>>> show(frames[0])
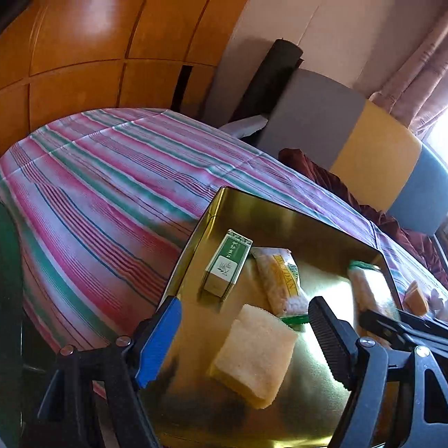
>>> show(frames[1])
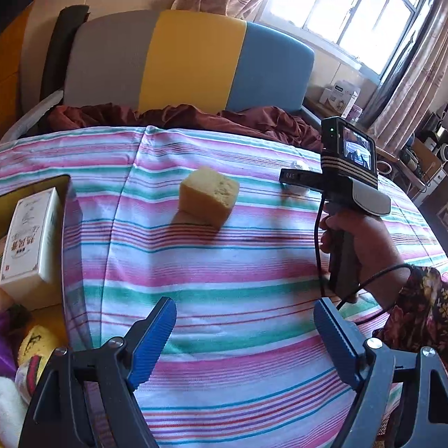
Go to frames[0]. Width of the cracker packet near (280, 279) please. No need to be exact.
4 centimetres
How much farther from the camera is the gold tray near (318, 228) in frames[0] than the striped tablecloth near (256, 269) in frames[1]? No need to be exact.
7 centimetres
